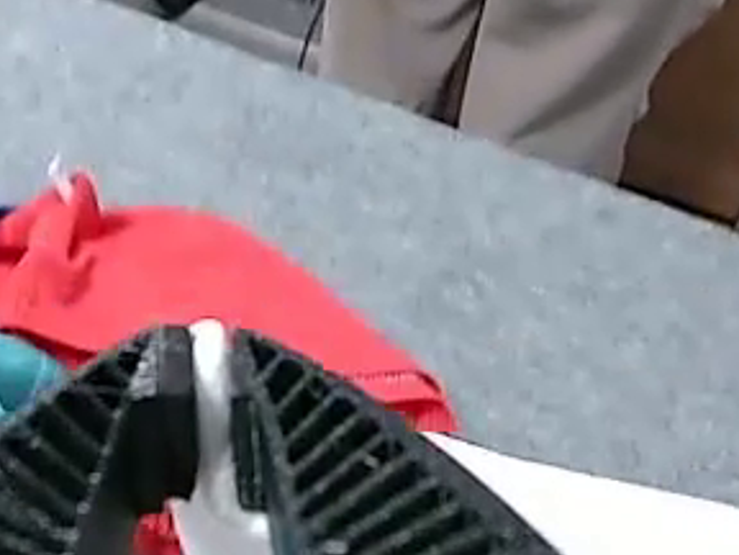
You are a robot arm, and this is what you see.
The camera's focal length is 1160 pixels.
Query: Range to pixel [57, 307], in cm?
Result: Somewhere near 46.6 cm.
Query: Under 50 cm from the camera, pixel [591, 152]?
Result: no
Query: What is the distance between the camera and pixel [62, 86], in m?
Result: Estimated at 0.608 m.
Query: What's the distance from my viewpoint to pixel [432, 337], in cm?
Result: Close to 51.6 cm.
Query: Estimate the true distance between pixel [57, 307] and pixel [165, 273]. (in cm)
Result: 5.0 cm or so.
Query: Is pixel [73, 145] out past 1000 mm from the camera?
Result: no
